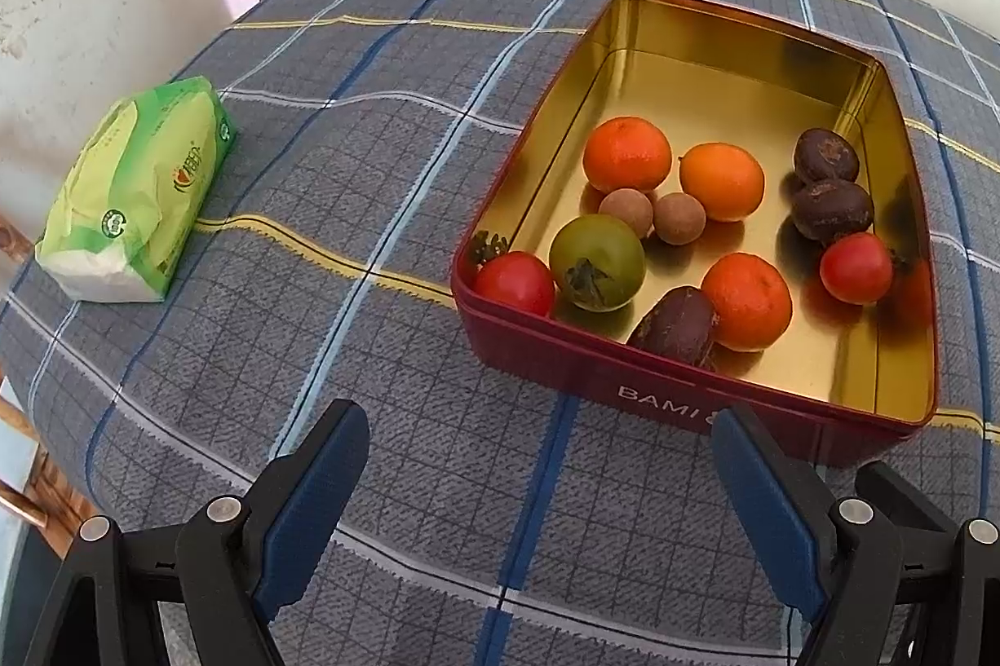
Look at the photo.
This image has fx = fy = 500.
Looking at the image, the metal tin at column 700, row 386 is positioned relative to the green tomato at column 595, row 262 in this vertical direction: down.
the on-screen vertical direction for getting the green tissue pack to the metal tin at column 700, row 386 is down
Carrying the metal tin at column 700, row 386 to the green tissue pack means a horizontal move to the left in the frame.
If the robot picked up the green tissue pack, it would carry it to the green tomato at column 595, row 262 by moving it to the right in the frame.
